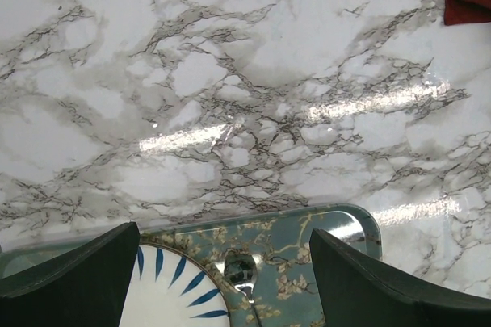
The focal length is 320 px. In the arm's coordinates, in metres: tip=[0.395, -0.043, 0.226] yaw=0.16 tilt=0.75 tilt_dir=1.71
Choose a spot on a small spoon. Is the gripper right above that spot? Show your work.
Small spoon: at (241, 272)
Where the gripper would land: (225, 189)
Gap right in the image ≈ 0.015 m
Gap up in the image ≈ -0.087 m
Image right, in the arm's axes = (cos(yaw), sin(yaw)) = (cos(0.16), sin(0.16)) = (0.987, 0.159)
Image up, in the arm's axes = (-sin(yaw), cos(yaw)) = (-0.159, 0.987)
Move = gap right × image right + gap up × image up = 0.015 × (0.987, 0.159) + (-0.087) × (-0.159, 0.987) = (0.029, -0.083) m
Target = tip + move = (0.395, -0.043) + (0.029, -0.083) = (0.424, -0.126) m
Length of the move = √(0.029² + (-0.083)²) = 0.088 m
Lined up (within 0.02 m)? 0.088 ≥ 0.02, so no
